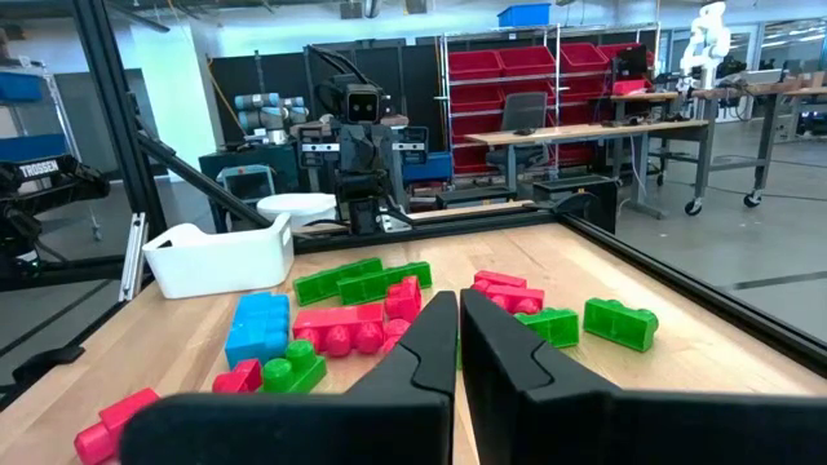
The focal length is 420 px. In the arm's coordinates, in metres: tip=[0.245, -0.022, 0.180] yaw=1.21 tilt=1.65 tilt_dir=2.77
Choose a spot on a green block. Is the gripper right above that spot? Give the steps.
Green block: pixel (618, 323)
Where the gripper would land: below the picture
Error right in the picture ≈ 0.169 m
Error up in the picture ≈ 0.266 m
Picture right, in the arm's axes = (cos(yaw), sin(yaw)) = (cos(1.21), sin(1.21)) = (0.353, 0.936)
Picture up, in the arm's axes = (-sin(yaw), cos(yaw)) = (-0.936, 0.353)
Move = error right · picture right + error up · picture up = 0.169 · (0.353, 0.936) + 0.266 · (-0.936, 0.353) = (-0.189, 0.252) m
Target = tip + move = (0.245, -0.022) + (-0.189, 0.252) = (0.056, 0.230) m
Distance to move = √((-0.189)² + 0.252²) = 0.315 m
Lined up (within 0.02 m)? 0.315 ≥ 0.02, so no
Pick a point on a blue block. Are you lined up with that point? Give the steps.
Blue block: pixel (256, 337)
Where the gripper would land: below the picture
Error right in the picture ≈ -0.190 m
Error up in the picture ≈ 0.277 m
Picture right, in the arm's axes = (cos(yaw), sin(yaw)) = (cos(1.21), sin(1.21)) = (0.353, 0.936)
Picture up, in the arm's axes = (-sin(yaw), cos(yaw)) = (-0.936, 0.353)
Move = error right · picture right + error up · picture up = -0.190 · (0.353, 0.936) + 0.277 · (-0.936, 0.353) = (-0.326, -0.080) m
Target = tip + move = (0.245, -0.022) + (-0.326, -0.080) = (-0.081, -0.102) m
Distance to move = √((-0.326)² + (-0.080)²) = 0.336 m
Lined up (within 0.02 m)? 0.336 ≥ 0.02, so no
